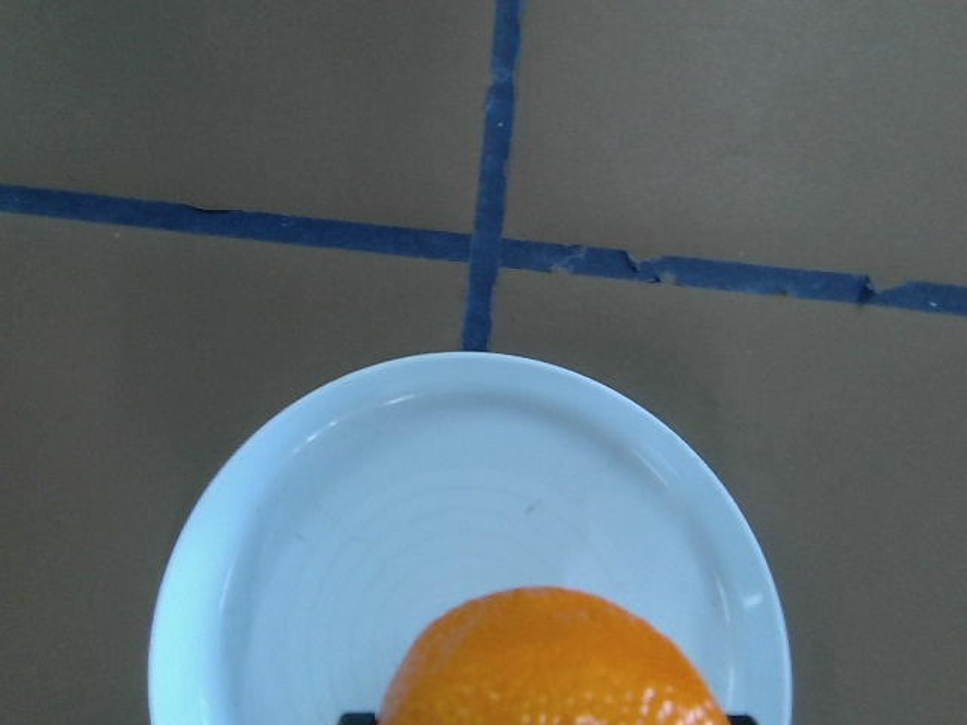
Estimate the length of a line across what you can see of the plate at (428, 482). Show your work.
True size ≈ 17.4 cm
Edge pixels: (179, 538), (754, 538)
Size in pixels = 754 − 179 = 575 px
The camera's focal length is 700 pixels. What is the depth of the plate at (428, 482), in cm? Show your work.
Distance = focal length × true size / size in pixels = 700 × 17.4 / 575 = 21.2 cm
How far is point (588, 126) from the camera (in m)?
0.236
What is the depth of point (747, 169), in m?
0.233
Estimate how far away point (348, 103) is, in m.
0.241
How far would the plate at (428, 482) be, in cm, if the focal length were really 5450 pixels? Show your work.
Distance = focal length × true size / size in pixels = 5450 × 17.4 / 575 = 164.9 cm
